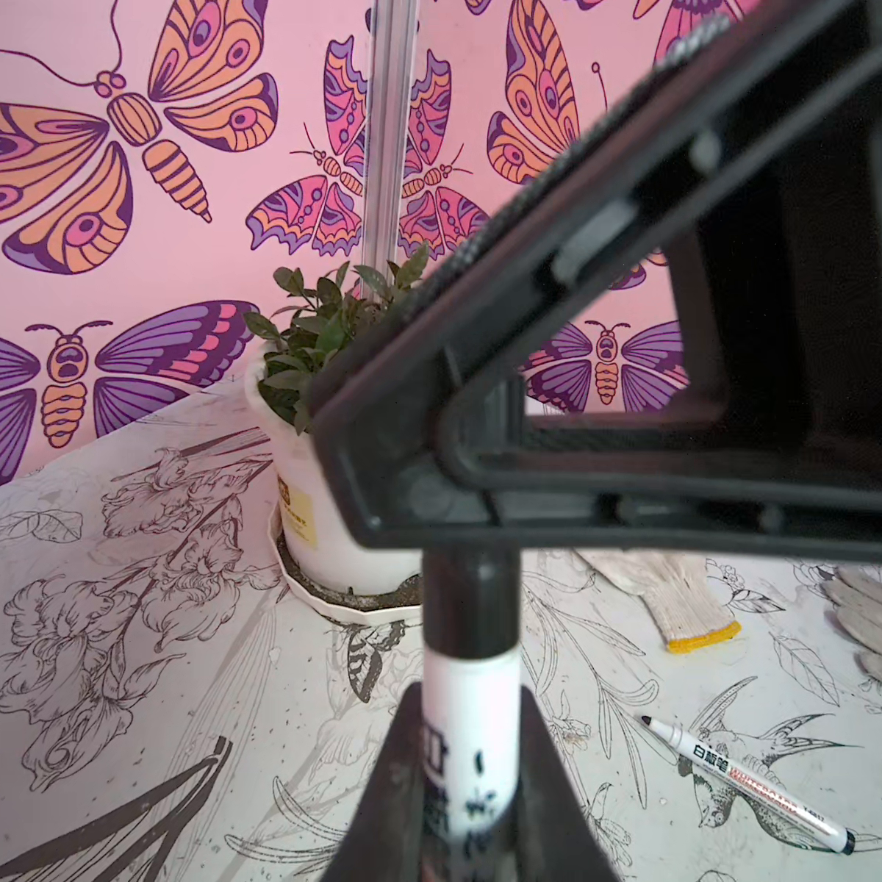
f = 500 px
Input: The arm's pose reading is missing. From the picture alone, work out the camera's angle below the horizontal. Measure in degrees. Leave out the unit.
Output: 38
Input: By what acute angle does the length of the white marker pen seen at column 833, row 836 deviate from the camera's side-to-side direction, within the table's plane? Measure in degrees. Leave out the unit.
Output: 30
